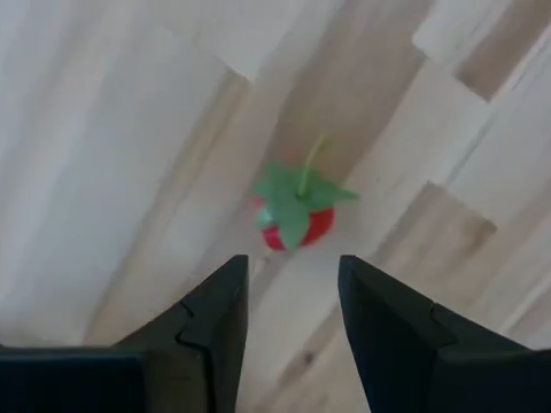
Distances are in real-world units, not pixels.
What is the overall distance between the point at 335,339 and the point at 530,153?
128 millimetres

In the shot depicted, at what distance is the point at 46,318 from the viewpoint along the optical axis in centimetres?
17.9

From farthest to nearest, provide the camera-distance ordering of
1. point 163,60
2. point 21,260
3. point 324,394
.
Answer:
point 324,394, point 21,260, point 163,60

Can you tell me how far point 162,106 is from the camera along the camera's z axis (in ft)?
0.50

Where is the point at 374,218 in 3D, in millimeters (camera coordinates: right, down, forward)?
(46, 6, 174)

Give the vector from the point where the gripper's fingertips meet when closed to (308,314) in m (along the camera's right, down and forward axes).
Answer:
(0.009, 0.035, 0.078)

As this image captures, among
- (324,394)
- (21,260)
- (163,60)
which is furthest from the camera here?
(324,394)

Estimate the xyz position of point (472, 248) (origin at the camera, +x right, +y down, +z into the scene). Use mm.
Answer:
(96, 20, 182)

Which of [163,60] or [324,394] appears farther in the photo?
[324,394]

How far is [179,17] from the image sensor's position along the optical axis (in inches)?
5.60

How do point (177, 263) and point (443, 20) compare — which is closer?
point (443, 20)

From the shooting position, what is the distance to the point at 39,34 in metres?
0.14

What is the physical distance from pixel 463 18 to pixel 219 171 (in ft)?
0.38

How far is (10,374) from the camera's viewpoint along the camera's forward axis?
0.03m

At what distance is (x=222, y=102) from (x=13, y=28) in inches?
3.29

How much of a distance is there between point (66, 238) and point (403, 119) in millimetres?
159

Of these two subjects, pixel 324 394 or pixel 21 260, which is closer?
pixel 21 260

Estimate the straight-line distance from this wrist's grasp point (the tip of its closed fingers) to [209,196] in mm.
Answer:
71

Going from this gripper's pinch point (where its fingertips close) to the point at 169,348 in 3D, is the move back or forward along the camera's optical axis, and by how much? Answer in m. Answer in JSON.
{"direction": "back", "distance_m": 0.054}

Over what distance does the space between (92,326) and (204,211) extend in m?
0.08

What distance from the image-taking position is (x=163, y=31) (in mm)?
143

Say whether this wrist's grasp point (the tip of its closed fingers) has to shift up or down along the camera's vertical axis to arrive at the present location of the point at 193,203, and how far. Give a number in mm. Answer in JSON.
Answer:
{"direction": "up", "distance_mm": 22}

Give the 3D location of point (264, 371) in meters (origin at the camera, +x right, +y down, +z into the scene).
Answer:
(-0.006, 0.088, 0.197)

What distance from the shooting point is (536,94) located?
160 millimetres

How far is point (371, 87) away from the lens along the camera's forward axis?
0.15 m

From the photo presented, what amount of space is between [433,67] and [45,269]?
7.65 inches

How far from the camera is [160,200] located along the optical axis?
16.4 cm
